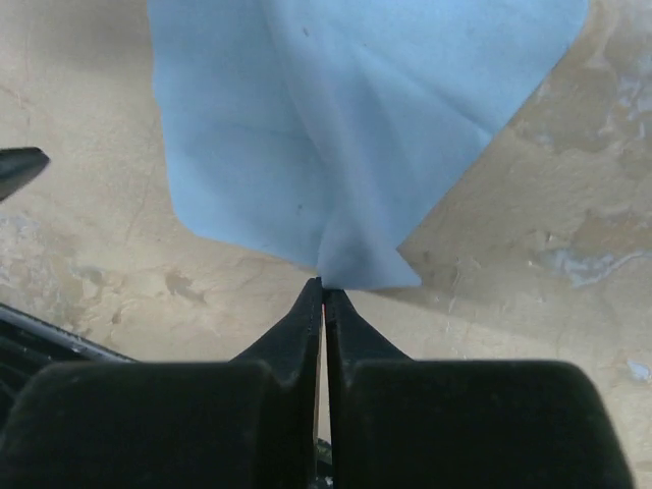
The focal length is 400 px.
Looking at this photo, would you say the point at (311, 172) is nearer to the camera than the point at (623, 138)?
No.
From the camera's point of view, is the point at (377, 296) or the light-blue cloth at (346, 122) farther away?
point at (377, 296)
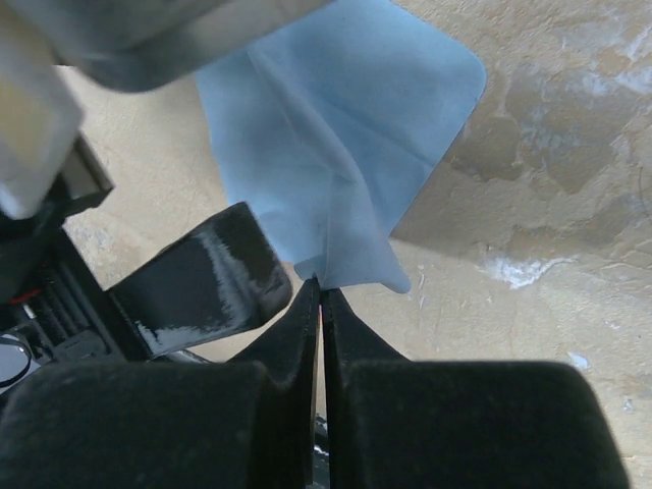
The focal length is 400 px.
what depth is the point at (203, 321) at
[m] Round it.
0.08
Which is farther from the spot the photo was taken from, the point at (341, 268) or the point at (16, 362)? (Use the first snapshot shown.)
point at (16, 362)
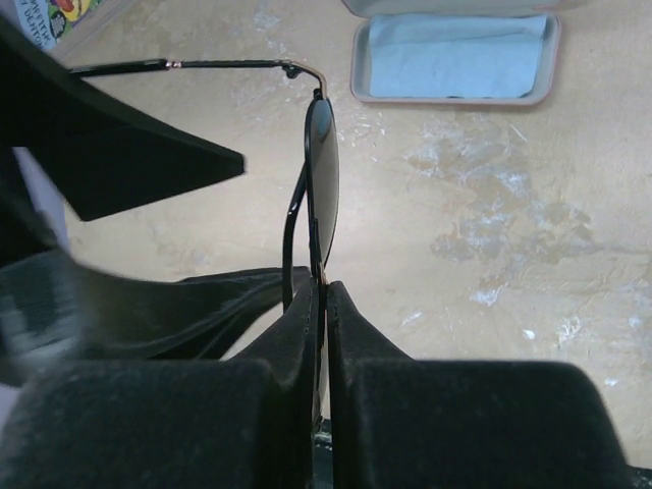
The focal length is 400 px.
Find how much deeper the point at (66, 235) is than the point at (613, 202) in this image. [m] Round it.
0.25
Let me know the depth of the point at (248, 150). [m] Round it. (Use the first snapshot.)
0.14
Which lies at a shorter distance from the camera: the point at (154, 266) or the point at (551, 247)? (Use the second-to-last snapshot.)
point at (154, 266)
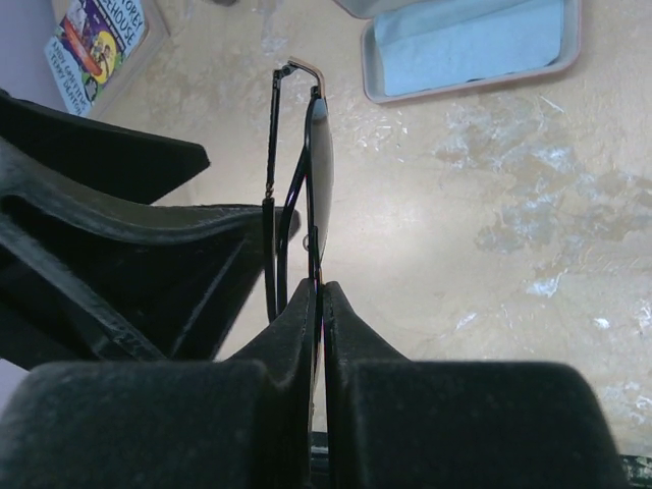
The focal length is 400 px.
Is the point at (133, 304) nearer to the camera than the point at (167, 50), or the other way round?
point at (133, 304)
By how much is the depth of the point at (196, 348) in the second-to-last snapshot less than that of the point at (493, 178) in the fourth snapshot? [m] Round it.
0.19
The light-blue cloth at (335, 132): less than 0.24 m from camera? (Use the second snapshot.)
Yes.
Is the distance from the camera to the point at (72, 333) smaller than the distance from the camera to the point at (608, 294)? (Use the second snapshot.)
Yes.
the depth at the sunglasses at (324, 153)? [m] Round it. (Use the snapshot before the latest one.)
0.14
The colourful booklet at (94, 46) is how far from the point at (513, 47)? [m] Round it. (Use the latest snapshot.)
0.50
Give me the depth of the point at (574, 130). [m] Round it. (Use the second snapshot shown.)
0.12
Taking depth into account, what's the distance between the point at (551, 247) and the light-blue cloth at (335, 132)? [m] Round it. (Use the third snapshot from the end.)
0.09
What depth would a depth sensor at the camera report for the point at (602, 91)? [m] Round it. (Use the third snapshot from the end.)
0.12
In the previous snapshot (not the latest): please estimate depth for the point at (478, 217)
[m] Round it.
0.35
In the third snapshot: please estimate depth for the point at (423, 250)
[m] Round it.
0.37
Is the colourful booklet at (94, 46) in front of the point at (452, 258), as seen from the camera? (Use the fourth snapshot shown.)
No.
